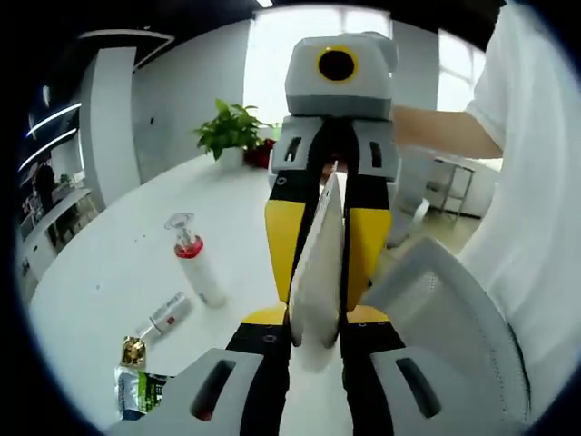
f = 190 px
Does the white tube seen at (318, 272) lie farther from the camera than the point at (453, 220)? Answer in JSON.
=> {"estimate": false}
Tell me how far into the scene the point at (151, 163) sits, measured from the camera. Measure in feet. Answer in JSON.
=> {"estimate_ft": 7.4}
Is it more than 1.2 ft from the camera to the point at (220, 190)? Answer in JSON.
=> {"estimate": true}
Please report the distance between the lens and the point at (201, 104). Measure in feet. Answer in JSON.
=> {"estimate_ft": 6.1}
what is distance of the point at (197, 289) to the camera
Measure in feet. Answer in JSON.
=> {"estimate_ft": 0.8}
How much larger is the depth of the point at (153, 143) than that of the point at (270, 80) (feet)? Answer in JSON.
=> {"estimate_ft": 1.1}
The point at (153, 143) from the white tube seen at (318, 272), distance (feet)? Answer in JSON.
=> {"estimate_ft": 11.2}
